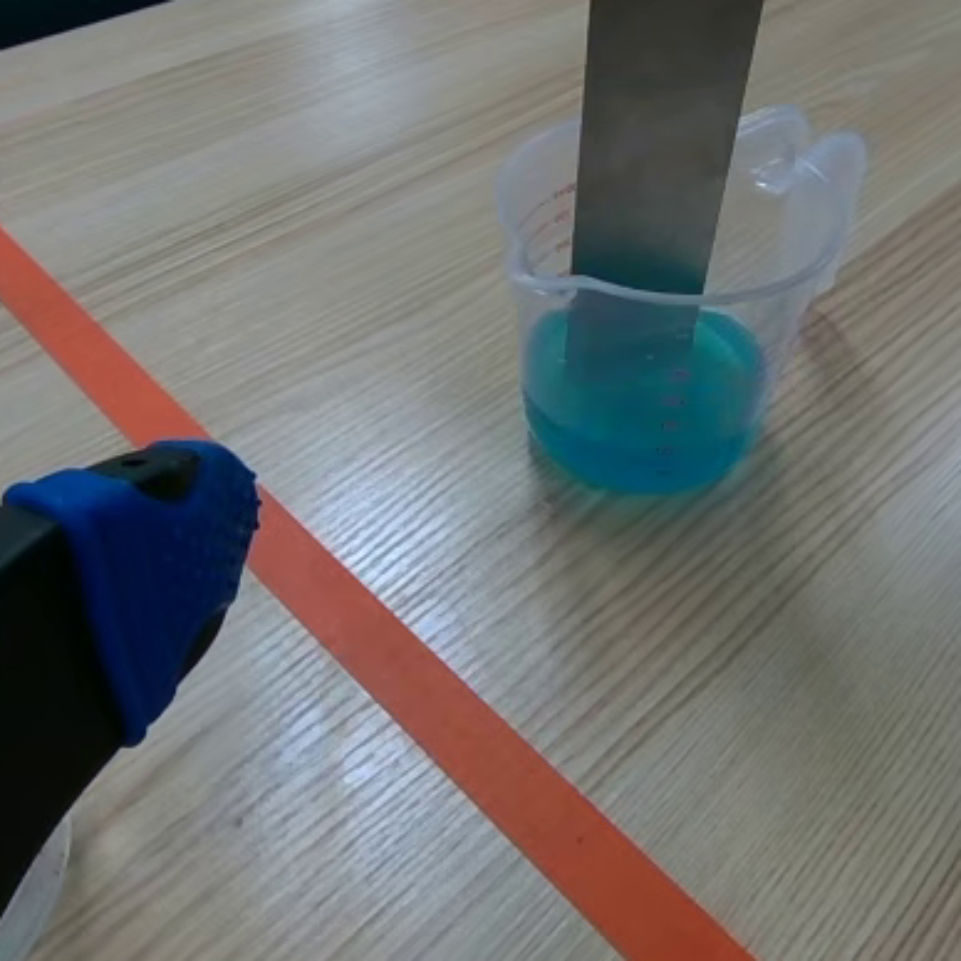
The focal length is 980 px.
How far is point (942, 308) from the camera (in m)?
0.37
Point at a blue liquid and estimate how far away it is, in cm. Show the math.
Location: (660, 414)
Edges: (526, 401), (759, 401)
Size in the image = 759 - 526 = 233 px
Physical size ~ 6.9 cm
Depth = focal length * physical size / size in the image = 980 * 6.9 / 233 = 29.0 cm
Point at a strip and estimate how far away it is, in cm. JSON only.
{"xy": [652, 922], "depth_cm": 21.4}
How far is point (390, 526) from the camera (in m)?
0.29
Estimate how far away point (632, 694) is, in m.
0.25
